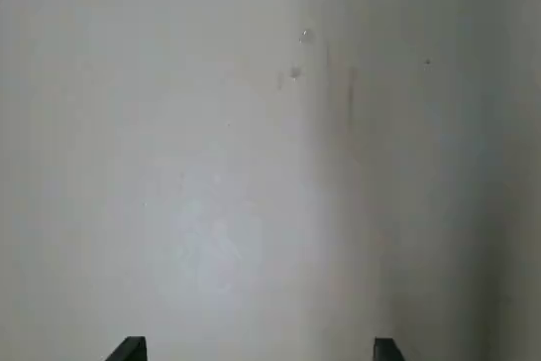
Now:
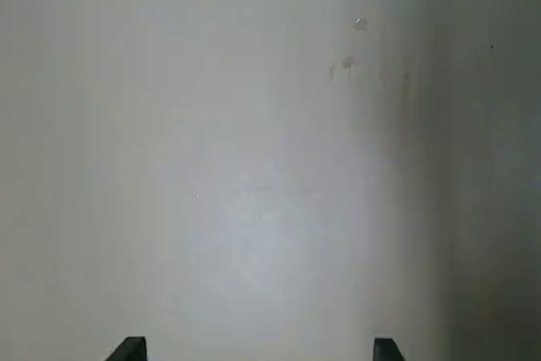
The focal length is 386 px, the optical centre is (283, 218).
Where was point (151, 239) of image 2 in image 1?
[99, 248]
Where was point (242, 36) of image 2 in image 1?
[190, 44]
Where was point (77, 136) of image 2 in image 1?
[18, 142]
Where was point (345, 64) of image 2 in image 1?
[292, 74]
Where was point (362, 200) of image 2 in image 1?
[311, 206]
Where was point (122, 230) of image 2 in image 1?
[68, 239]
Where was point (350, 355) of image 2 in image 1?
[303, 358]
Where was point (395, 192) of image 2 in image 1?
[343, 198]
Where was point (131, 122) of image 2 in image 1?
[76, 128]
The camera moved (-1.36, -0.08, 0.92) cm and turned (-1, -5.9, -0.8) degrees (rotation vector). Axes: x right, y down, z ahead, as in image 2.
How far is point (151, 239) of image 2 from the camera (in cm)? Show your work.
Same point in image 1: (99, 248)
Lens distortion: small
Corrected for the turn = (99, 248) rotated by (1, 5.9, 0.8) degrees = (145, 238)
Disparity in x = 145 - 151 = -6 px, too small to triangulate
Depth ≈ 60.5 cm
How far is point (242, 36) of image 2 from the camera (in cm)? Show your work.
Same point in image 1: (190, 44)
Lens distortion: small
Corrected for the turn = (190, 44) rotated by (1, 5.9, 0.8) degrees = (233, 38)
Disparity in x = 233 - 242 = -9 px, too small to triangulate
Depth ≈ 52.8 cm
